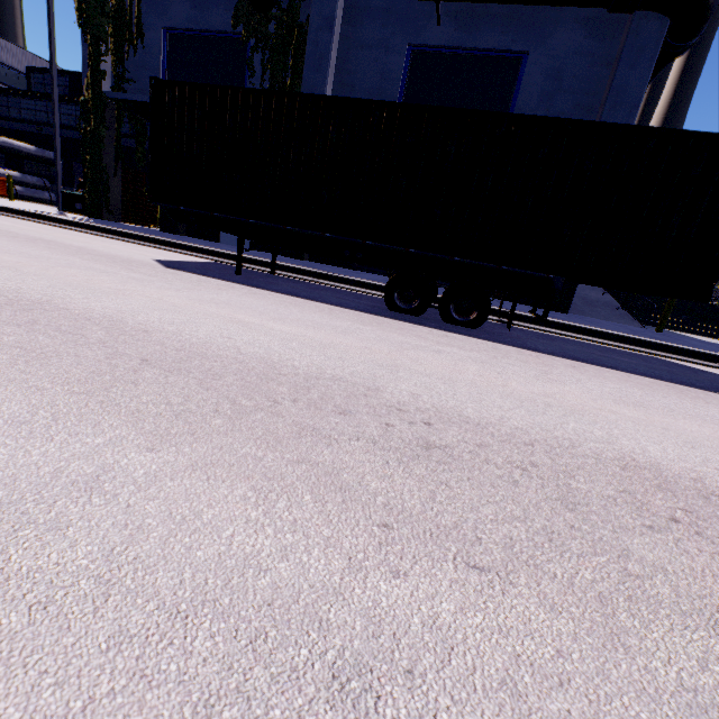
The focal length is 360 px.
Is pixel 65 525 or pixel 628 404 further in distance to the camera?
pixel 628 404

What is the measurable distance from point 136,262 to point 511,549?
26.2ft

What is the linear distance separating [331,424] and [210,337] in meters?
1.75

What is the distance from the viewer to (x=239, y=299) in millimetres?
5285

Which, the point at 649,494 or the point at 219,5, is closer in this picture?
the point at 649,494

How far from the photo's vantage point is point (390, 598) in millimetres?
1078

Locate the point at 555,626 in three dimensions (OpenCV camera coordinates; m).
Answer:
(0.59, 0.81, 1.09)

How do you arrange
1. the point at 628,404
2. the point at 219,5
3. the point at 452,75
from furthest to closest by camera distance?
the point at 219,5 → the point at 452,75 → the point at 628,404

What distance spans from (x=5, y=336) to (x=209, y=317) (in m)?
1.72

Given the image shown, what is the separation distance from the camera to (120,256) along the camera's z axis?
7.41 meters

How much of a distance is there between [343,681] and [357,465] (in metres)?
0.91

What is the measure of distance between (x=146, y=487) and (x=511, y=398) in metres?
2.80

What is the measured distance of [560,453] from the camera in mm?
2262

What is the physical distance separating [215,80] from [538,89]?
1213 cm

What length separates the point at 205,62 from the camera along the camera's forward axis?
47.0 feet

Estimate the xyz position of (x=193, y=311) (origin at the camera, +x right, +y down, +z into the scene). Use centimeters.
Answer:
(-186, -54, 404)

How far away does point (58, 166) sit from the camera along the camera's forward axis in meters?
16.7

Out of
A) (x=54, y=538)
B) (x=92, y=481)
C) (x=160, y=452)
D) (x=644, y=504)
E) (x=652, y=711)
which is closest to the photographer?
(x=652, y=711)

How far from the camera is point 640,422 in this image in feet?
10.4

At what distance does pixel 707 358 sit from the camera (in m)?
8.08

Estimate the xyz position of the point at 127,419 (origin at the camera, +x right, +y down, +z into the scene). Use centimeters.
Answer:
(-112, 29, 173)

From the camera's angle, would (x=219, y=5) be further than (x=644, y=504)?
Yes

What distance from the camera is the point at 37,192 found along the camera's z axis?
27.0 metres
